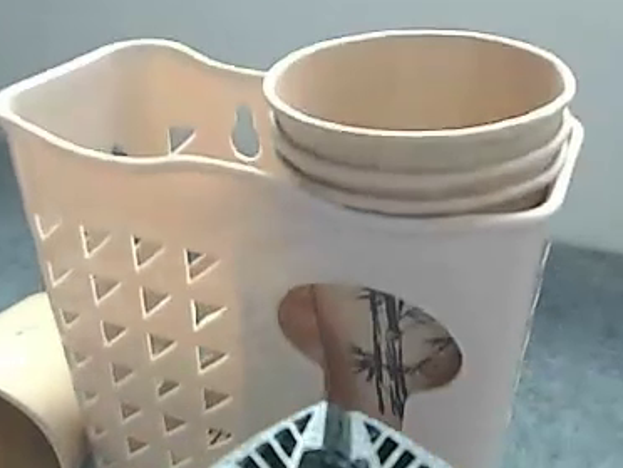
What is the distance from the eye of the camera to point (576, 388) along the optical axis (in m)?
0.34

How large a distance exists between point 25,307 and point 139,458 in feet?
0.28

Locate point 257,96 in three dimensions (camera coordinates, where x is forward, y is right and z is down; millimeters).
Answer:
(247, -17, -44)

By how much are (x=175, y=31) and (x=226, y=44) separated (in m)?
0.04

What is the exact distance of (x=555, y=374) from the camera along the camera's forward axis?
35.3 centimetres

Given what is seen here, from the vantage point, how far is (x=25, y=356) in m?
0.26

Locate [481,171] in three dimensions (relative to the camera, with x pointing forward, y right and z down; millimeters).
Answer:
(159, 36, -13)

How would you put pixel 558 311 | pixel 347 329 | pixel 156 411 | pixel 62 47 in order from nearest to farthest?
pixel 347 329 → pixel 156 411 → pixel 558 311 → pixel 62 47

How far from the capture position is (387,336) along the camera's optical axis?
0.19 m

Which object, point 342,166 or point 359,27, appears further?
point 359,27

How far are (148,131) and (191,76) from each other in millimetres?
25

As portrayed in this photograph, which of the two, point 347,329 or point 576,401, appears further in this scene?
point 576,401

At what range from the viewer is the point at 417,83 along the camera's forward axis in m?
0.22

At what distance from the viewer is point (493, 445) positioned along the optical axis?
201mm

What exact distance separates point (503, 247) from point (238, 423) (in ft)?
0.34

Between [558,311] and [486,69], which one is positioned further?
[558,311]

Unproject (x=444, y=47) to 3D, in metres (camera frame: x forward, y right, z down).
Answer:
(0.213, 0.037, -0.052)

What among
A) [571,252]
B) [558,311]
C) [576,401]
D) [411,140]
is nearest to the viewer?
[411,140]

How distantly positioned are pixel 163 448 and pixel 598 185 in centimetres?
31.4

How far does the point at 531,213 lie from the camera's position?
156 mm

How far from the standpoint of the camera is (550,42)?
0.42 meters

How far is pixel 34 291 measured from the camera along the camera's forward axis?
41.1 cm

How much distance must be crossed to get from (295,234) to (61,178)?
0.211 ft
